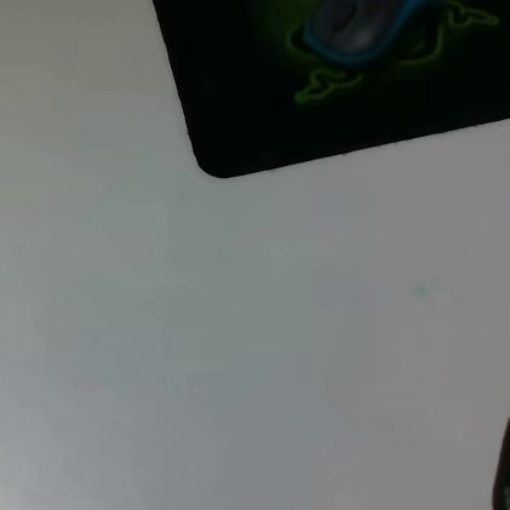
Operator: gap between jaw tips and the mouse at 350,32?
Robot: roughly 422 millimeters
